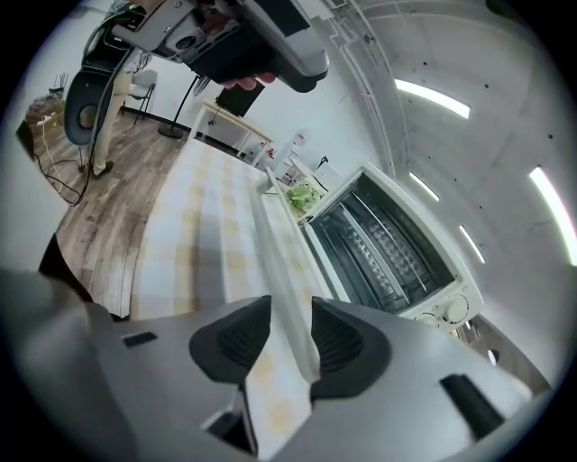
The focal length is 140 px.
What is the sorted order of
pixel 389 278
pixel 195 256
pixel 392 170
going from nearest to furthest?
1. pixel 195 256
2. pixel 389 278
3. pixel 392 170

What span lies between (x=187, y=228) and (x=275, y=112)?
3.024 metres

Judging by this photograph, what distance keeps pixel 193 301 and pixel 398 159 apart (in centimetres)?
574.6

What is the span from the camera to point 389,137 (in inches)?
113.96

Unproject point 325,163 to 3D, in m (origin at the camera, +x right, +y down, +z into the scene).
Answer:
(0.436, -0.896, 1.669)

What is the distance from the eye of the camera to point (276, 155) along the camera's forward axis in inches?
112.43

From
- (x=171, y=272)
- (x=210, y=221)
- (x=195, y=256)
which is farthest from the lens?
(x=210, y=221)

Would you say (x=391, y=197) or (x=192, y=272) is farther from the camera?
(x=391, y=197)

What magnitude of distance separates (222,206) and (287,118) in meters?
3.021

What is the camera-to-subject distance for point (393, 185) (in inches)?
9.89

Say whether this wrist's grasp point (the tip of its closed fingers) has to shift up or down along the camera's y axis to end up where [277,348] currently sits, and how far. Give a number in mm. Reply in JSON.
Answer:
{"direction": "down", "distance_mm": 105}

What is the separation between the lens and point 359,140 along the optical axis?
10.406 feet

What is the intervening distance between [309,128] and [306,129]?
92 millimetres

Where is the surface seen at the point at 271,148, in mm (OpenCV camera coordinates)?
(-407, -1676, 2487)

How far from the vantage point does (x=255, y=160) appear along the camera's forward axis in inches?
71.12

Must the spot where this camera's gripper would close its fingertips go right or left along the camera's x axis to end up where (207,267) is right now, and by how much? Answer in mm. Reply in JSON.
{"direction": "left", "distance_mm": 106}

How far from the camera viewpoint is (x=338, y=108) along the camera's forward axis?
2372mm

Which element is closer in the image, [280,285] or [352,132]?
[280,285]

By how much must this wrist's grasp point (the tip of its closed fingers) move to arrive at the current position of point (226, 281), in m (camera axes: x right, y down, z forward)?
(-0.082, 0.015, 0.064)

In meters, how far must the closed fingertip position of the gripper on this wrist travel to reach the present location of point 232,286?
0.102

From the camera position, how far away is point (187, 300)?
12.2cm

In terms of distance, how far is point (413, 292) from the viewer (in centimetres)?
21.3

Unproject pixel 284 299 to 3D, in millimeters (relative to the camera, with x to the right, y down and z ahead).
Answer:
(-13, 114, 215)

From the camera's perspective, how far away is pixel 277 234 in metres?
0.326

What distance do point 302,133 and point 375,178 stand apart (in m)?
3.113

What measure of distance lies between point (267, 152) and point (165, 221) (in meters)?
2.442
